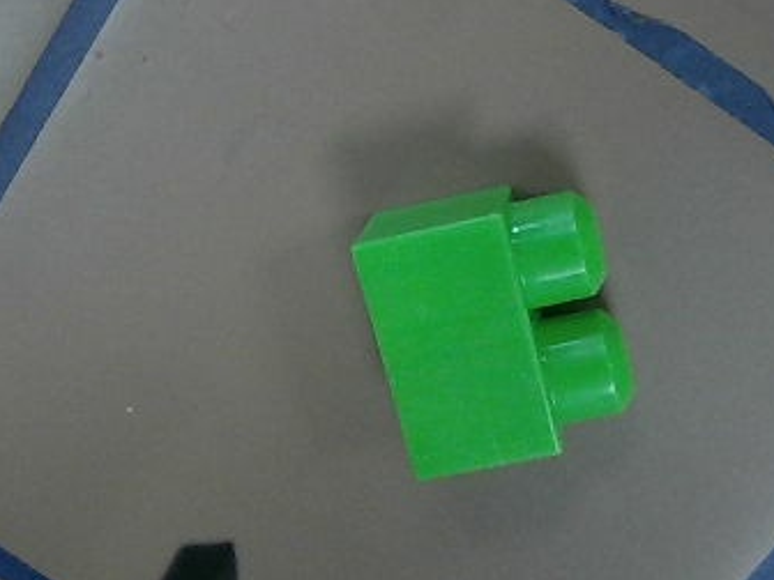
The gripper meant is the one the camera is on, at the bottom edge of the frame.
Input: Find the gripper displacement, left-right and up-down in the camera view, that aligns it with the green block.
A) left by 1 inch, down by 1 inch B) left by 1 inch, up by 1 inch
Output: B)
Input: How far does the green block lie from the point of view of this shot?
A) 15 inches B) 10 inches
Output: B)
